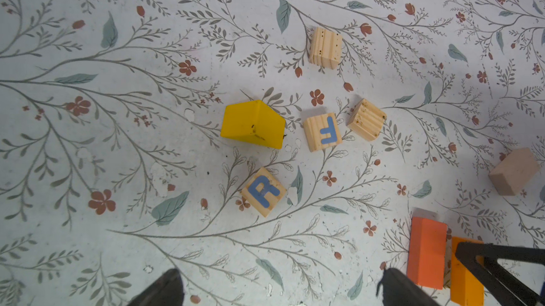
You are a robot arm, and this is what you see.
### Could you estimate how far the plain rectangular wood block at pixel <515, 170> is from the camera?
25.0 cm.

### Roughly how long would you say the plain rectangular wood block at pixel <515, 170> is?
6.1 cm.

